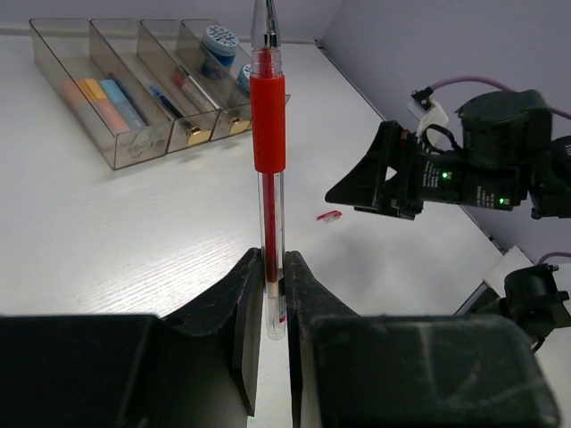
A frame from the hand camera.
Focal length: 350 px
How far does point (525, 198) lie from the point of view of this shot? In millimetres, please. Around 357 mm.
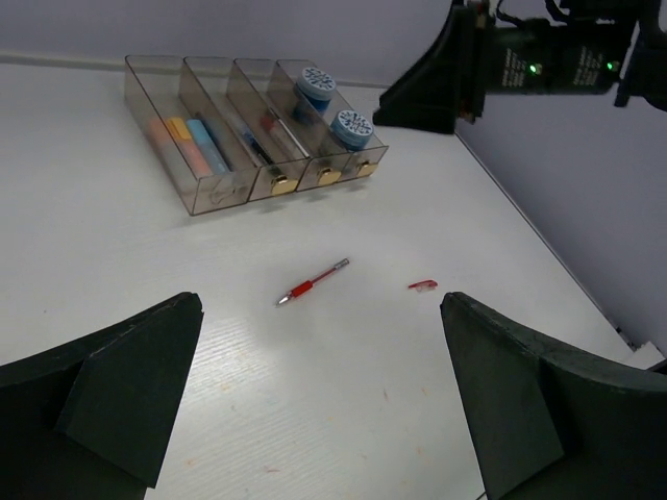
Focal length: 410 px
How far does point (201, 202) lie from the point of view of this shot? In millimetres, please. Around 477 mm.
